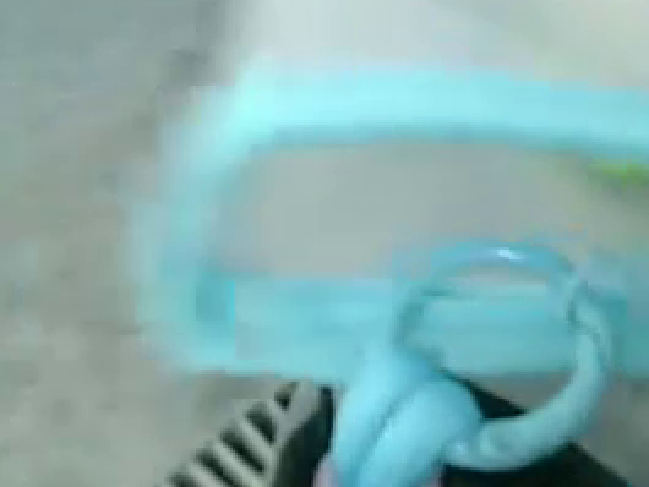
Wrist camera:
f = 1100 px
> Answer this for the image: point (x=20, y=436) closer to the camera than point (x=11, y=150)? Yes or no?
yes
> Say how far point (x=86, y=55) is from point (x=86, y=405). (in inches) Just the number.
3.5
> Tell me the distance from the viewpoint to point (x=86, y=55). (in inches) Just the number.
10.4
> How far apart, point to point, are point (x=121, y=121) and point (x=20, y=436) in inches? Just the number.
2.8
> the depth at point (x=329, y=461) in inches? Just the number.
4.7
